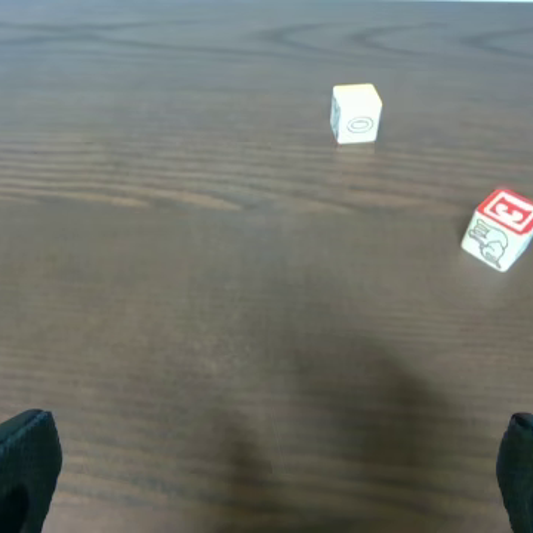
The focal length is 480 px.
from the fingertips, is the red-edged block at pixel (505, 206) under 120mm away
no
